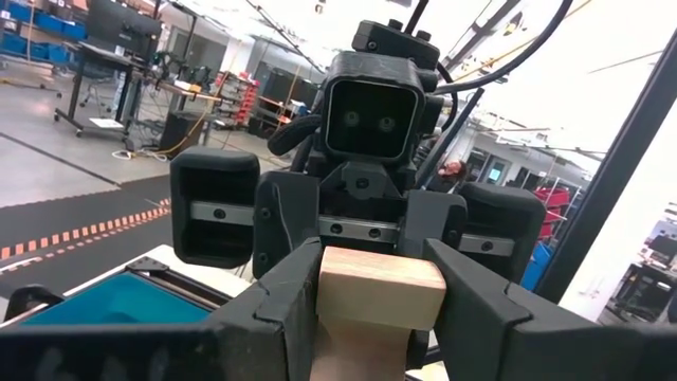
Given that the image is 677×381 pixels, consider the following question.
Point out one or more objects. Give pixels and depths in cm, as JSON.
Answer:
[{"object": "block", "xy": [382, 288], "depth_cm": 8.2}]

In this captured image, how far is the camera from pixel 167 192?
3215 mm

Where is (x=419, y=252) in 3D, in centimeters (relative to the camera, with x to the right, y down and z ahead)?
(3.4, 2.5, 14.8)

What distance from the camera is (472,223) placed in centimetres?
18.3

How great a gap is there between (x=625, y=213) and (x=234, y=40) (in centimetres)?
527.8

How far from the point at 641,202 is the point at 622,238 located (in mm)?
386

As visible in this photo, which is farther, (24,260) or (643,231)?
(643,231)

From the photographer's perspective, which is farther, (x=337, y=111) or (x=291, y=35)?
(x=291, y=35)

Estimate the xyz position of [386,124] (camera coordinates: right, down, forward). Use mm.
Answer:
(24, -36, 180)

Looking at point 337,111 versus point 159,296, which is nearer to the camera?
point 337,111

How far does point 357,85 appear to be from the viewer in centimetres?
16.7

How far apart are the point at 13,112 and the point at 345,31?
399.5cm

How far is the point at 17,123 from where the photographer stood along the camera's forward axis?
329.1 cm

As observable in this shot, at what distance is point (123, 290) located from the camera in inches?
23.41

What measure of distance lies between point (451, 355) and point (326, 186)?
0.377ft

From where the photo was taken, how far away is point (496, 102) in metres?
4.81

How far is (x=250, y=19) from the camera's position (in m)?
4.87

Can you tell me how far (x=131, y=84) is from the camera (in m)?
4.01
